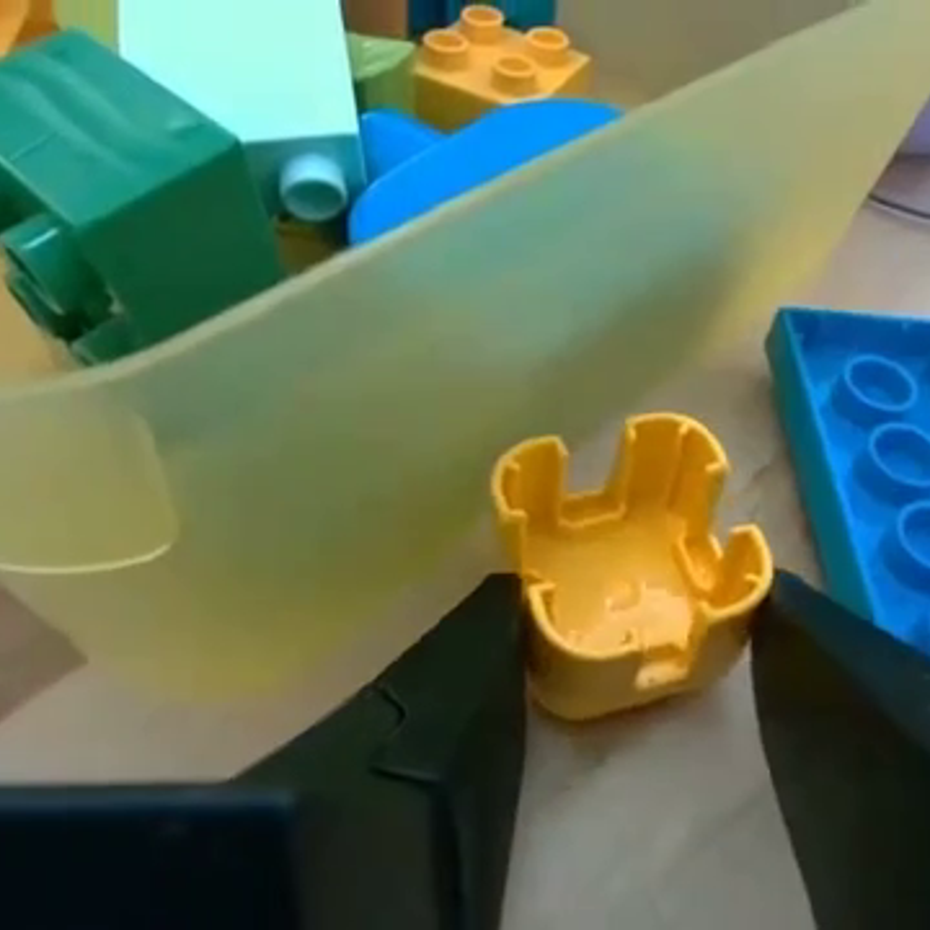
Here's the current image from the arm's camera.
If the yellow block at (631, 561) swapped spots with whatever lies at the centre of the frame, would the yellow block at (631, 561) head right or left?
left
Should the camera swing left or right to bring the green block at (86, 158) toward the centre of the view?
left
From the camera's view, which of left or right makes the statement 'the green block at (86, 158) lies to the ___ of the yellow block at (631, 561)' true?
left
